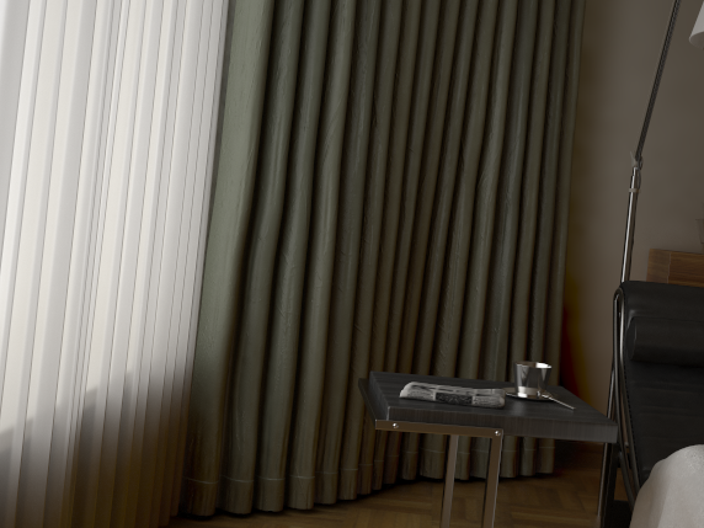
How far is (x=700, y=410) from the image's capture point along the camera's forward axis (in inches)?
119

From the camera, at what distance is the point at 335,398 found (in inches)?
134

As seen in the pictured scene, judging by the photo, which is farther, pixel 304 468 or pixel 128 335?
pixel 304 468

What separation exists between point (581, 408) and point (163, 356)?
1.03 m

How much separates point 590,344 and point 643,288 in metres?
1.01

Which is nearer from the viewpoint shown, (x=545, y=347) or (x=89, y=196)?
(x=89, y=196)

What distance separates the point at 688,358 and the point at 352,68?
1340 millimetres

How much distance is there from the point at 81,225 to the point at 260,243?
116 cm

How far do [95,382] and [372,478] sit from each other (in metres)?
1.52

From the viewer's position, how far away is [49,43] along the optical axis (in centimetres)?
185

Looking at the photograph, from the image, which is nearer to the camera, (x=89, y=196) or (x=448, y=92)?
(x=89, y=196)

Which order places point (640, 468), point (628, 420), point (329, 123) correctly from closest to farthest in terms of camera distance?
point (640, 468) → point (628, 420) → point (329, 123)

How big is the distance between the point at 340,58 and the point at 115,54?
1230 millimetres

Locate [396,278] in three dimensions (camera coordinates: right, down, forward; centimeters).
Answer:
(15, 5, 359)

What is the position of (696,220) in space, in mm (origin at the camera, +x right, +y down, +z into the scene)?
(1282, -159, 3959)

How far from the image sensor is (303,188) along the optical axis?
10.6 ft

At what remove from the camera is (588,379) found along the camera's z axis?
4307mm

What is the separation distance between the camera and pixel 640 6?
4.22 metres

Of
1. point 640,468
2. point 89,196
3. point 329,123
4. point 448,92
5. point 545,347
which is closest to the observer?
point 89,196

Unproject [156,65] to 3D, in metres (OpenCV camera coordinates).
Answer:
(-0.42, -0.43, 2.39)

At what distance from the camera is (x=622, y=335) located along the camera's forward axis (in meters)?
3.27

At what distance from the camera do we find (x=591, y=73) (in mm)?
4254

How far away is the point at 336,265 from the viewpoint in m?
3.38
